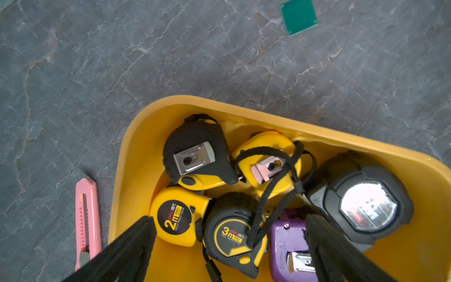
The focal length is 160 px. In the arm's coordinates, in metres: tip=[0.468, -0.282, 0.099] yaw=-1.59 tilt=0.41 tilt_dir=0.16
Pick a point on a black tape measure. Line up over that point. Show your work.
Black tape measure: pixel (229, 217)
Spot straight below the gripper: (231, 182)
Gap right in the image ≈ -0.001 m
Gap up in the image ≈ -0.020 m
Image right, in the arm's axes = (cos(yaw), sin(yaw)) = (cos(-1.59), sin(-1.59)) = (-0.019, -1.000)
Image up, in the arm's axes = (-sin(yaw), cos(yaw)) = (1.000, -0.019)
Move = gap right · image right + gap up · image up = -0.001 · (-0.019, -1.000) + (-0.020) · (1.000, -0.019) = (-0.020, 0.001) m
Goal = tip + move = (0.468, -0.282) + (-0.020, 0.001) = (0.448, -0.281) m
Distance to move = √((-0.020)² + 0.001²) = 0.02002 m
Already lined up (within 0.02 m)? 0.02002 ≥ 0.02, so no
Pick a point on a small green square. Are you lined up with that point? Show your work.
Small green square: pixel (296, 10)
Spot straight below the gripper: (231, 182)
Gap right in the image ≈ 0.064 m
Gap up in the image ≈ 0.163 m
Image right, in the arm's axes = (cos(yaw), sin(yaw)) = (cos(-1.59), sin(-1.59)) = (-0.019, -1.000)
Image up, in the arm's axes = (-sin(yaw), cos(yaw)) = (1.000, -0.019)
Move = gap right · image right + gap up · image up = 0.064 · (-0.019, -1.000) + 0.163 · (1.000, -0.019) = (0.162, -0.067) m
Goal = tip + move = (0.468, -0.282) + (0.162, -0.067) = (0.630, -0.349) m
Distance to move = √(0.162² + (-0.067)²) = 0.175 m
Lined up (within 0.02 m)? 0.175 ≥ 0.02, so no
